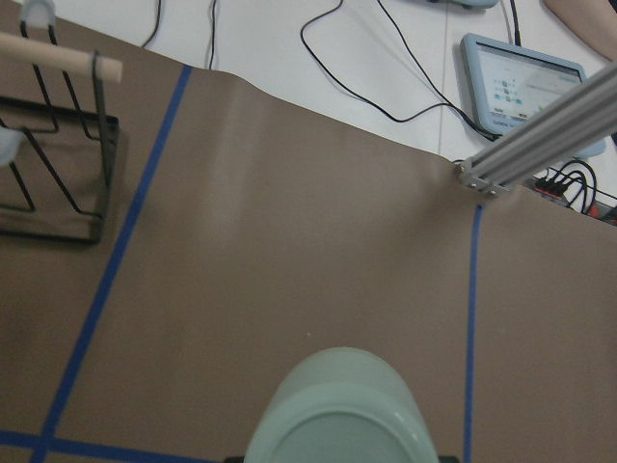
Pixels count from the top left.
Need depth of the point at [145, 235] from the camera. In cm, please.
42.7 centimeters
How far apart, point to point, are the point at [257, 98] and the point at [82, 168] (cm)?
20.6 centimeters
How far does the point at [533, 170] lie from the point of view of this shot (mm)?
528 millimeters
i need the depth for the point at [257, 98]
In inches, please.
20.5 inches
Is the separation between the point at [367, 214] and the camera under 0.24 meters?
no
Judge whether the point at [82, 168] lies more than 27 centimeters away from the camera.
yes
